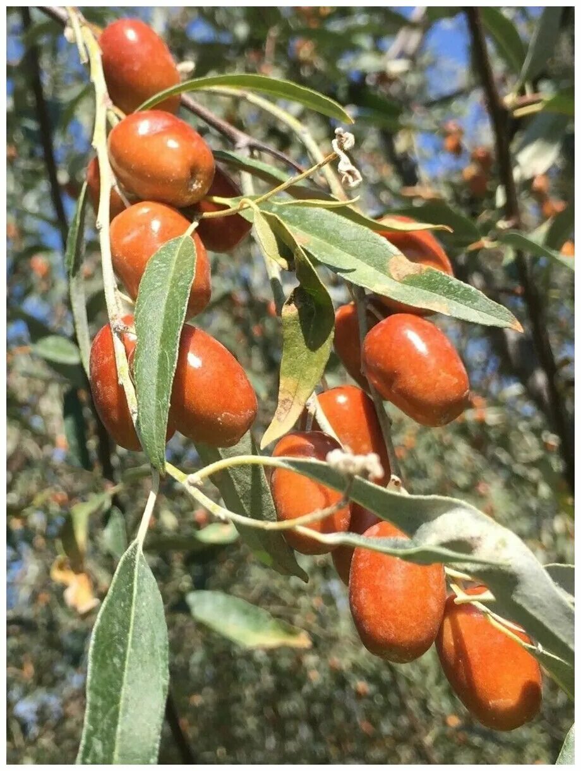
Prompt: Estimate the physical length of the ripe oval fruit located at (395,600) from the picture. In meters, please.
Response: 0.021 metres.

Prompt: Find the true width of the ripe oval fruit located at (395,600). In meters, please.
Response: 0.015 metres.

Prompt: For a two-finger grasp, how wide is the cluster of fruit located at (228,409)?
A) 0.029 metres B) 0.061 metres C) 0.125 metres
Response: B

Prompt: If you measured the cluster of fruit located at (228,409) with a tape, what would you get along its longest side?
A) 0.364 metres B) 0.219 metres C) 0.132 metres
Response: C

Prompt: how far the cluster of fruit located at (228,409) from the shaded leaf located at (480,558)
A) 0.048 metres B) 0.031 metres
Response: A

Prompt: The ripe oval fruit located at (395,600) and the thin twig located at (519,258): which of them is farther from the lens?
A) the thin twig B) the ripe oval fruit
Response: A

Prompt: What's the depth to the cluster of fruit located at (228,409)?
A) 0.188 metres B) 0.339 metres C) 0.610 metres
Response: A

